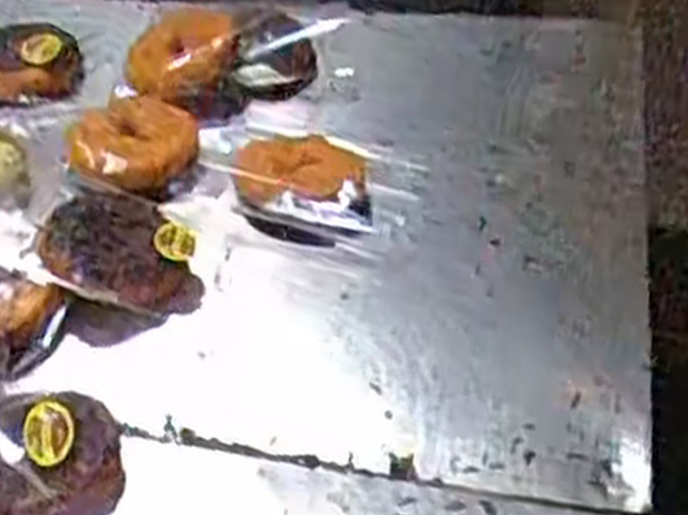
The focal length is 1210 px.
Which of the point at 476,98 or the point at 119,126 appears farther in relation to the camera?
the point at 476,98

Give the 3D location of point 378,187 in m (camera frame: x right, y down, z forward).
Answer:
(0.026, -0.053, 0.915)

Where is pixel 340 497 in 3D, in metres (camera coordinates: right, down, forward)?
(-0.002, 0.147, 0.752)

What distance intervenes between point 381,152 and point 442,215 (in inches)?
3.04

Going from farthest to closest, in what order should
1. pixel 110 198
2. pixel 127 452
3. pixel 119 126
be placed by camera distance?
pixel 119 126
pixel 110 198
pixel 127 452

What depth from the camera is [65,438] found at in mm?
730

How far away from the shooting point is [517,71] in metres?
1.03

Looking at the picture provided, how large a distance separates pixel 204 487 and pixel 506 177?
33.3 cm

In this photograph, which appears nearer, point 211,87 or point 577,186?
point 577,186

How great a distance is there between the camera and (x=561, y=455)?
77.7 centimetres

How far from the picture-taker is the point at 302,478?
2.500 ft

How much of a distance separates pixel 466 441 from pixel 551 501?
6.4 cm

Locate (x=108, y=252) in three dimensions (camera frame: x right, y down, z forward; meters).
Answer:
(-0.164, -0.003, 0.837)

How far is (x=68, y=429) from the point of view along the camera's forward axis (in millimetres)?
734

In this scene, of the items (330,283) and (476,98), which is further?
(476,98)

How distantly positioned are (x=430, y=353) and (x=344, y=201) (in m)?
0.13

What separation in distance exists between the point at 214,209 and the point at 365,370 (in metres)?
0.18

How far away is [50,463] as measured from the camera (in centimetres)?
72.1

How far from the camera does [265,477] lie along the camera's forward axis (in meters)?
0.76

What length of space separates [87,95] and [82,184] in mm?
242

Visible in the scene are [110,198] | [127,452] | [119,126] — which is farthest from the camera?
[119,126]

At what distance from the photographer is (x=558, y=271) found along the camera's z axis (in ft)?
2.89

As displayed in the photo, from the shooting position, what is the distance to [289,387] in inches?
31.88
